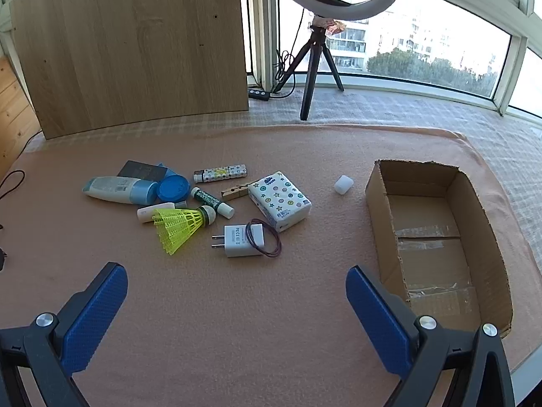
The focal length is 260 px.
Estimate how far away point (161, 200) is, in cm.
36.0
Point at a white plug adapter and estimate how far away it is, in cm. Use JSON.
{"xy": [235, 242], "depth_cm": 29.6}
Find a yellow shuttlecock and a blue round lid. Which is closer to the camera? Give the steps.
Yellow shuttlecock: at (175, 225), depth ≈ 29.0 cm
Blue round lid: at (175, 187), depth ≈ 37.0 cm
Compare the depths: 29.0 < 37.0
Closer to the camera: yellow shuttlecock
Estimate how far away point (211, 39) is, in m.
0.433
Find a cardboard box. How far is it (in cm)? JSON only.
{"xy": [438, 252], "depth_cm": 26.6}
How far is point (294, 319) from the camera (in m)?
0.248
